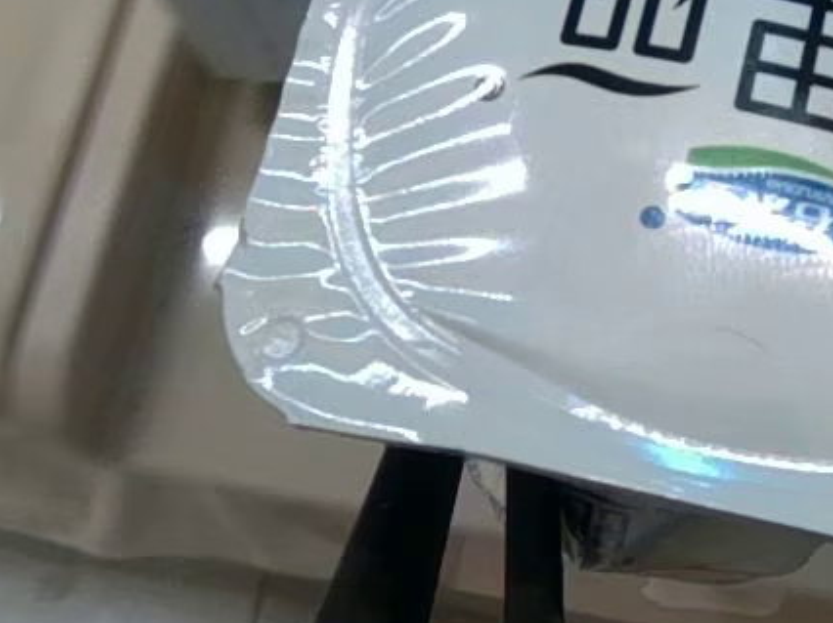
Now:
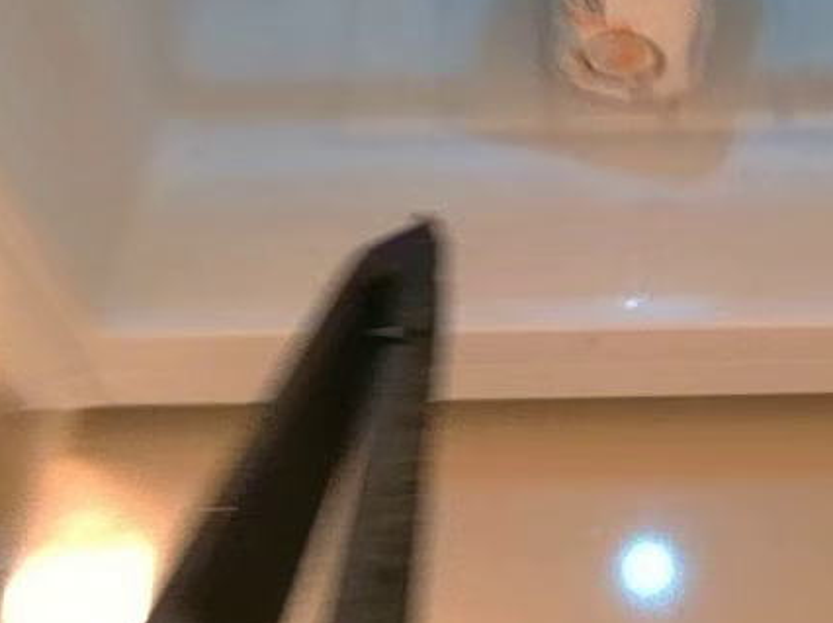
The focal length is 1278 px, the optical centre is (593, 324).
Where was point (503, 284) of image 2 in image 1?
out of view
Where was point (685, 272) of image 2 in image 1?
out of view
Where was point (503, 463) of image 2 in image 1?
hidden
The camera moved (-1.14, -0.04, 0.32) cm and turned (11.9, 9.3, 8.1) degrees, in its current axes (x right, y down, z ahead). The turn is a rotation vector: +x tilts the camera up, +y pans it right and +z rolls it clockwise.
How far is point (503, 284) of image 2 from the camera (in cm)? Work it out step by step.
In image 1: out of view, so can't triangulate
Depth ≈ 31.6 cm
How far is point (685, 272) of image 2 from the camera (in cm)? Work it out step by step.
In image 1: out of view, so can't triangulate
Depth ≈ 31.8 cm
